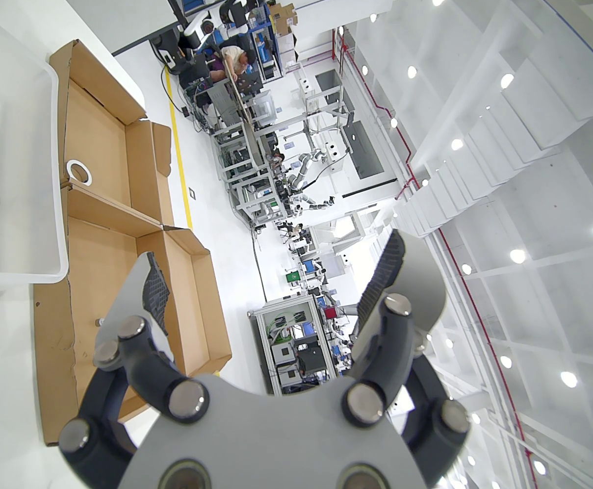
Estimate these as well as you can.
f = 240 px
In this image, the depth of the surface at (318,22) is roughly 3680 millimetres.
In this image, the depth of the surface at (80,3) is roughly 587 millimetres.
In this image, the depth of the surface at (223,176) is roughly 3668 millimetres.
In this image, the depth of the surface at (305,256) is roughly 6320 millimetres.
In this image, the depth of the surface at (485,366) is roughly 5059 millimetres.
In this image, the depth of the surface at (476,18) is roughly 2780 millimetres.
